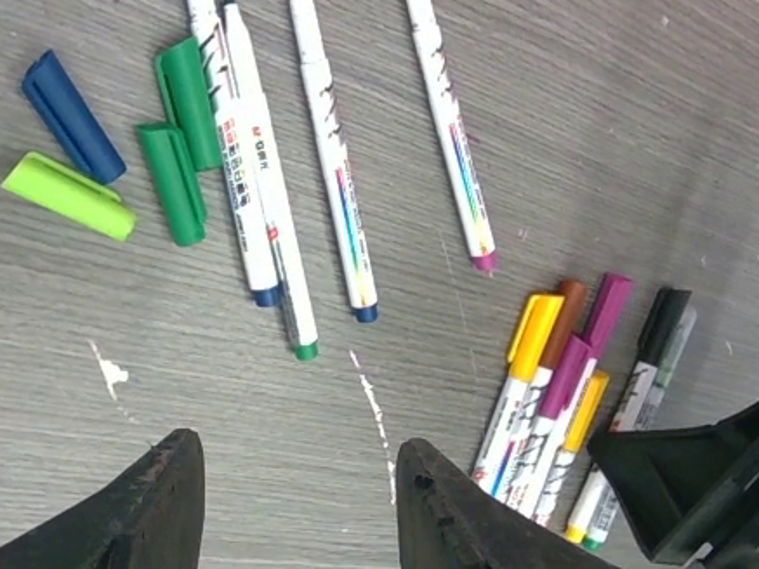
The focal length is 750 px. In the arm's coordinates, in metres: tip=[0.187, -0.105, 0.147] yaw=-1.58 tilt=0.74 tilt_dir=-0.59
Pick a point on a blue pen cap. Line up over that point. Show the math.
Blue pen cap: at (56, 99)
Spot straight below the gripper: (131, 314)
Gap right in the picture ≈ -0.022 m
Gap up in the picture ≈ 0.072 m
Picture right, in the arm's axes = (cos(yaw), sin(yaw)) = (cos(-1.58), sin(-1.58)) = (-0.009, -1.000)
Picture up, in the arm's axes = (-sin(yaw), cos(yaw)) = (1.000, -0.009)
Move = gap right × picture right + gap up × picture up = -0.022 × (-0.009, -1.000) + 0.072 × (1.000, -0.009) = (0.072, 0.021) m
Goal = tip + move = (0.187, -0.105) + (0.072, 0.021) = (0.259, -0.084) m
Length of the move = √(0.072² + 0.021²) = 0.075 m
Lined up already (within 0.02 m)? 0.075 ≥ 0.02, so no
